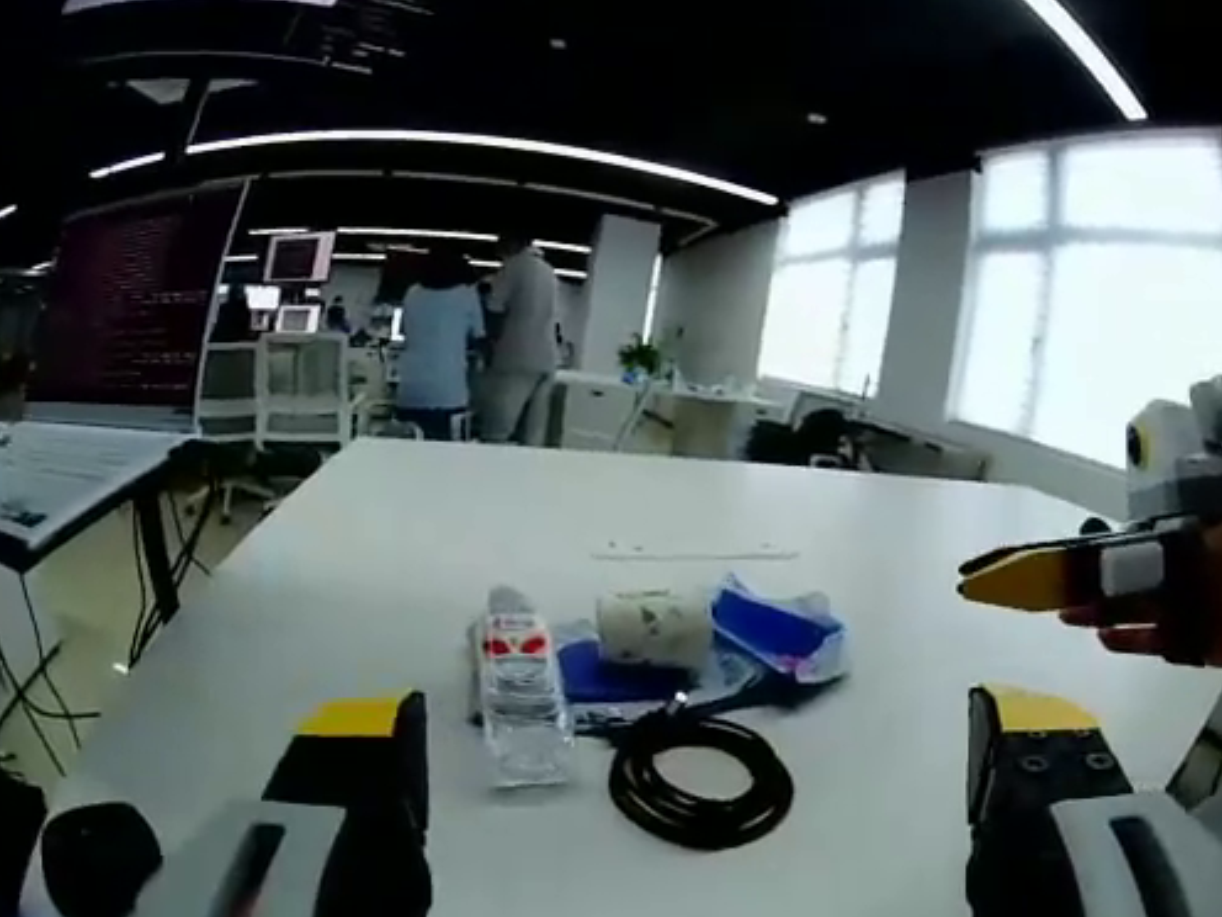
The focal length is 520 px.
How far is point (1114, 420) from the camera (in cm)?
186.5
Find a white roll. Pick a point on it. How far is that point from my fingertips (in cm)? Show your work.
Where the fingertips would meet: at (674, 679), depth ≈ 12.4 cm
White roll: at (659, 627), depth ≈ 37.2 cm
Forward = object depth − fingertip depth = 37.2 − 12.4 = 24.8 cm
Right of the fingertips ≈ -1.6 cm
Down from the fingertips ≈ 5.8 cm
Distance = √(forward² + right² + down²) = √(24.8² + (-1.6)² + 5.8²) = 25.5 cm
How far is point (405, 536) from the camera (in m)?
0.576
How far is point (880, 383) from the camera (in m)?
3.390
